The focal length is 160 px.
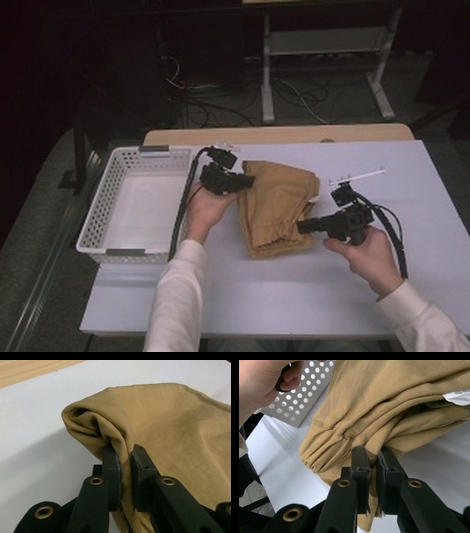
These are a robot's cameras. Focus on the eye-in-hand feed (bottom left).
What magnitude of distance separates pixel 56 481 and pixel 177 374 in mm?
318

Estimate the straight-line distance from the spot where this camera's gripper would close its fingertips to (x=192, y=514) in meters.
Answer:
0.067

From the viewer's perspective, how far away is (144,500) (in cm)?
7.8

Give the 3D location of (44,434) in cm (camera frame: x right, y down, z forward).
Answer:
(-9.3, -1.6, 20.1)

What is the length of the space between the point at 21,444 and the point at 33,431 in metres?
0.024

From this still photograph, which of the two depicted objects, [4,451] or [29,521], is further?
[4,451]

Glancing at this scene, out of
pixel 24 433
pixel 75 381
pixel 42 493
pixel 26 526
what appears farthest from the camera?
pixel 75 381

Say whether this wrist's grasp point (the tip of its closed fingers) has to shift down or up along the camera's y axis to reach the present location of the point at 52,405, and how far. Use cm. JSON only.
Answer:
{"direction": "up", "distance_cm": 6.9}

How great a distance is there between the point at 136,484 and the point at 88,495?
0.028 m

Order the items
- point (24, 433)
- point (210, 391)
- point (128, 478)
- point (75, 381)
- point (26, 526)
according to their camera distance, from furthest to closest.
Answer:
1. point (210, 391)
2. point (75, 381)
3. point (24, 433)
4. point (128, 478)
5. point (26, 526)

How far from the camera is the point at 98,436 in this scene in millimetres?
95

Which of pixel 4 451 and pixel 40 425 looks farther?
pixel 40 425

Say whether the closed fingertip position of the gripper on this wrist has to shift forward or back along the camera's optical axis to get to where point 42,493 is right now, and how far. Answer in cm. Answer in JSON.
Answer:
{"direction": "forward", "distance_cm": 5.3}

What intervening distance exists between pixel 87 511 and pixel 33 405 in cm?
21.5

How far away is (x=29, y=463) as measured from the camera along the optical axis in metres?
0.179

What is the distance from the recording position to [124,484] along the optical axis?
0.084 m

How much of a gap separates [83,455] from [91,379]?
14.9cm

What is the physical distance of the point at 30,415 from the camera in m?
0.210

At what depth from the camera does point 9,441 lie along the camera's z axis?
186 mm

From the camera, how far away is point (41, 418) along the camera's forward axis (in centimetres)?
21.2

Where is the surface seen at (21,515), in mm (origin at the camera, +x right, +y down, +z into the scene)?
(-94, 70, 153)

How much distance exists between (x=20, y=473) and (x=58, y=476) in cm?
4.1

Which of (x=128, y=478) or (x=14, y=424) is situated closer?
(x=128, y=478)

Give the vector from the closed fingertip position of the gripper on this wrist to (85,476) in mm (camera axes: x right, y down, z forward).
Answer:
(-40, 28, 72)

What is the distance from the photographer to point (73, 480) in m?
0.181

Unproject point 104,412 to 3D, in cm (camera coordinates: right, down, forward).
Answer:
(-0.6, -1.9, 8.8)

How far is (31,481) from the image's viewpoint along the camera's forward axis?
6.69 inches
